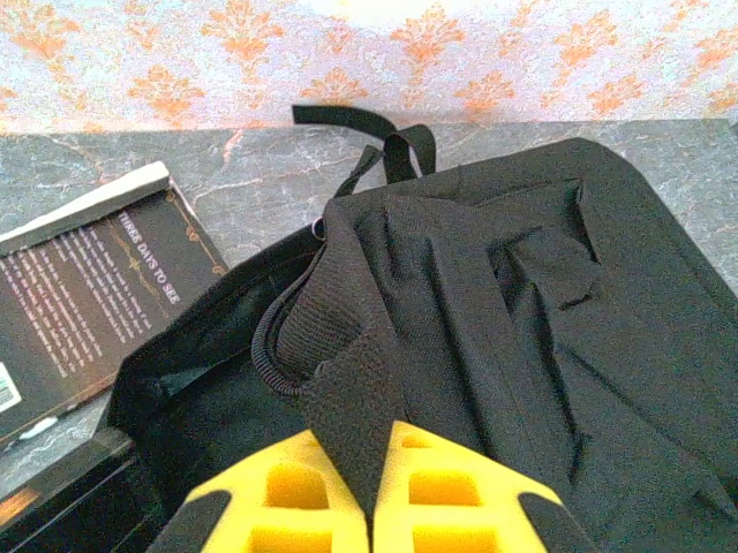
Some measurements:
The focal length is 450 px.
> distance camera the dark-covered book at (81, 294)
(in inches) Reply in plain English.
From the lens, the dark-covered book at (81, 294) is about 12.8 in away.
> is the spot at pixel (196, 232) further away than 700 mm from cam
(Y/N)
N
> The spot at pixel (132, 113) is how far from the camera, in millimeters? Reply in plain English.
In this image, the depth of the spot at pixel (132, 113) is roughly 389 mm.
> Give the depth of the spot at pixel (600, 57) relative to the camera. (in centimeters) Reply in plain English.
In camera coordinates, the spot at pixel (600, 57) has a depth of 40.5 cm.
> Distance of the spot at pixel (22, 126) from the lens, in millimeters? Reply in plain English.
The spot at pixel (22, 126) has a depth from the camera of 381 mm.
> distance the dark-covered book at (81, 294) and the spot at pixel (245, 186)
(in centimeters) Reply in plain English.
The spot at pixel (245, 186) lies at a distance from the dark-covered book at (81, 294) of about 15.2 cm.
